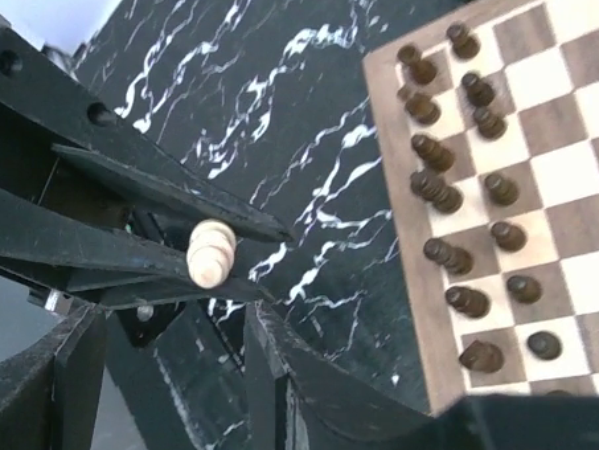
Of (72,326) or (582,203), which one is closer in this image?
(72,326)

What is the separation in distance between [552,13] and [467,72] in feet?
0.176

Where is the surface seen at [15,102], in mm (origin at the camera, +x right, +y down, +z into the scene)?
(-87, -38, 165)

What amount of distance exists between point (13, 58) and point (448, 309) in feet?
0.919

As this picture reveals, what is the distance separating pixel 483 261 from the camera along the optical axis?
358mm

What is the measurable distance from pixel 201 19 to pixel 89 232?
437mm

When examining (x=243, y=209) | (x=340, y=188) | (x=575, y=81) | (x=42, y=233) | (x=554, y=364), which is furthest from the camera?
(x=340, y=188)

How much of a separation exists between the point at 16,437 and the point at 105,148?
129 mm

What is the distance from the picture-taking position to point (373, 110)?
41.8 cm

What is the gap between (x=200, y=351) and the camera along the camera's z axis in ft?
1.574

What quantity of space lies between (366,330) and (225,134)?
21.8cm

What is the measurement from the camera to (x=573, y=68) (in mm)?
357

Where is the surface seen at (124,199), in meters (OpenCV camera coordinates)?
(-0.070, -0.010, 0.222)

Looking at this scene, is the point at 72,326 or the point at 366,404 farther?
the point at 72,326

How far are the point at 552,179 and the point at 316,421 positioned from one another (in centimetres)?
31.3

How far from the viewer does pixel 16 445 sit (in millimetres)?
70

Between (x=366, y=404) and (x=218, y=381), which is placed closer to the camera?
(x=366, y=404)

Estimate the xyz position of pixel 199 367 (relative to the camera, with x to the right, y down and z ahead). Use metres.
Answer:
(-0.086, 0.121, 0.477)

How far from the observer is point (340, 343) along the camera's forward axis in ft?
1.368

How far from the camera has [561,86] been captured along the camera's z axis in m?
0.358

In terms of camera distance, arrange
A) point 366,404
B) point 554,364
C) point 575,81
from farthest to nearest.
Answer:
1. point 575,81
2. point 554,364
3. point 366,404

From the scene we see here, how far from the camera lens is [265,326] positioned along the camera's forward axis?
12.4cm

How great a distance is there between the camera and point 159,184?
19.1 cm
